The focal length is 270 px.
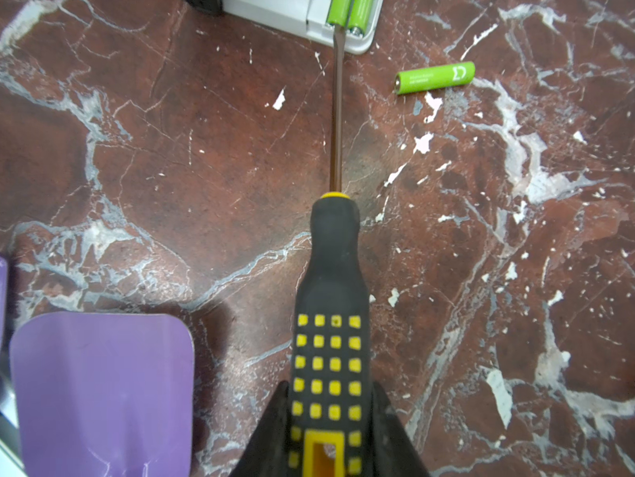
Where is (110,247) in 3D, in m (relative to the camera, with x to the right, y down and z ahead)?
(-0.105, 0.004, 0.140)

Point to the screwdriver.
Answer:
[332,269]

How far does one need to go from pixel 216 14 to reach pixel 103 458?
0.713 ft

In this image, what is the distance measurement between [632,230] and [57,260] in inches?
12.31

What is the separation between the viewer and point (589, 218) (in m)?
0.149

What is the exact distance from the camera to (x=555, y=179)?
0.151 m

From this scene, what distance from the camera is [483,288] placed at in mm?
144

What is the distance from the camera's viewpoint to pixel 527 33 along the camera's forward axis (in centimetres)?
15.9

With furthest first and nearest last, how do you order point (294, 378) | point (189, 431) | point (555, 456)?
point (555, 456) > point (189, 431) > point (294, 378)

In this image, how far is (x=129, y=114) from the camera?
0.482 feet

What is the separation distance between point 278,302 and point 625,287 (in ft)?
0.639

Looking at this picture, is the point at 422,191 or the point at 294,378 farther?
the point at 422,191

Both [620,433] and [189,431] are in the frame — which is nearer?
[189,431]

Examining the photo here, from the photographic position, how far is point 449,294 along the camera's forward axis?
0.143 m

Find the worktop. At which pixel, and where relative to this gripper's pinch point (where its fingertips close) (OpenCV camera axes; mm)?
[161,165], offset (-84, -87, 51)

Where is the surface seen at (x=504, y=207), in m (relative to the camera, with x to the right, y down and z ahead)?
(0.106, -0.016, 0.148)

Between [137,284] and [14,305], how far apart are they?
0.058 meters

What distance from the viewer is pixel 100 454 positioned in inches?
4.97

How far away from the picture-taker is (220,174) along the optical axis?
5.71 inches
